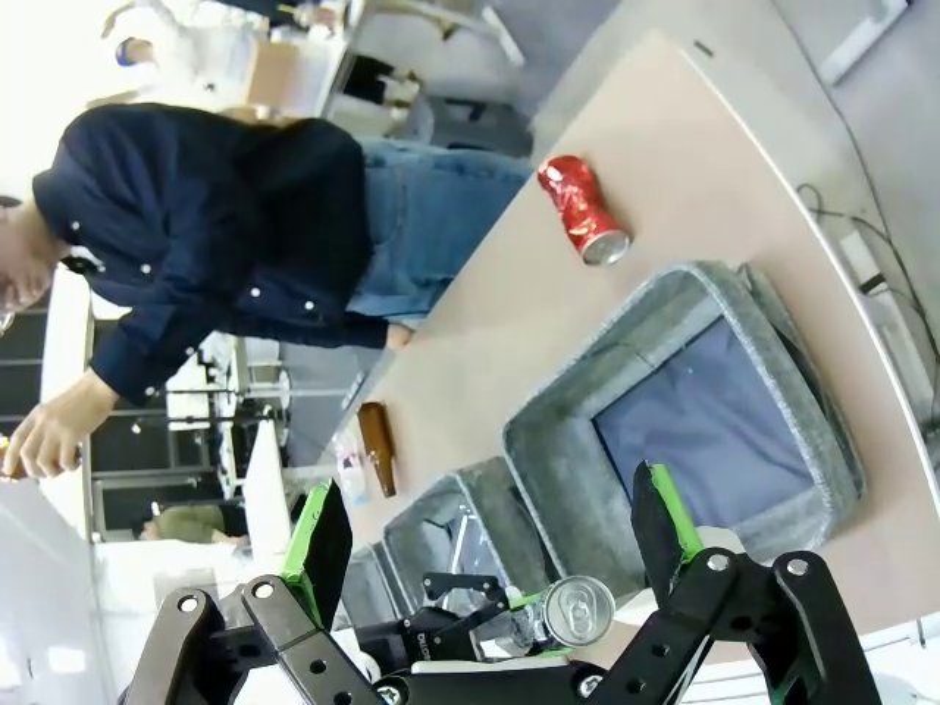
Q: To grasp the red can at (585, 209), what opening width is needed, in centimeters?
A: approximately 5.1 cm
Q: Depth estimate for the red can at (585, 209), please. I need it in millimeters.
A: approximately 516 mm
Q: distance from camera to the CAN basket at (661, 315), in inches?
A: approximately 16.7 in
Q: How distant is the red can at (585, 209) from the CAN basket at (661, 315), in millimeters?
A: approximately 153 mm
